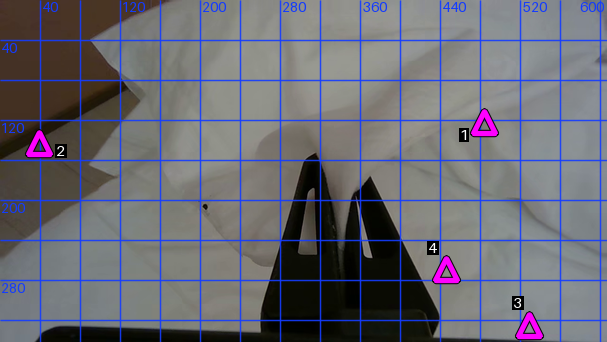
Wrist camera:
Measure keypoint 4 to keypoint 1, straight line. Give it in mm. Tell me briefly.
Straight-line distance, keypoint 4 to keypoint 1: 159 mm.
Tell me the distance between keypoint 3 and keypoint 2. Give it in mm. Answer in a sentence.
Taking depth into account, keypoint 3 and keypoint 2 are 1248 mm apart.
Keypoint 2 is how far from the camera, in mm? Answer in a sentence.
From where the picture was taken, keypoint 2 is about 948 mm away.
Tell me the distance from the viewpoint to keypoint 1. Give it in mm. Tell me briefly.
The camera is separated from keypoint 1 by 322 mm.
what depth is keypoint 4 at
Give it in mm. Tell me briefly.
The image puts keypoint 4 at a depth of 314 mm.
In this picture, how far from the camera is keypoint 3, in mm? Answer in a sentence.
In this image, the depth of keypoint 3 is roughly 298 mm.
